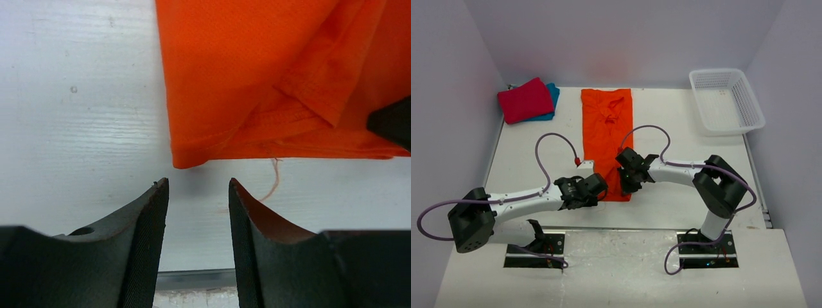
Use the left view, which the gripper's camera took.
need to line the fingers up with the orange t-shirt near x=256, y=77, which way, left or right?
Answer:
Pretty sure it's right.
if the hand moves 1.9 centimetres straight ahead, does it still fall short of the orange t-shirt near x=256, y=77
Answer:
Yes
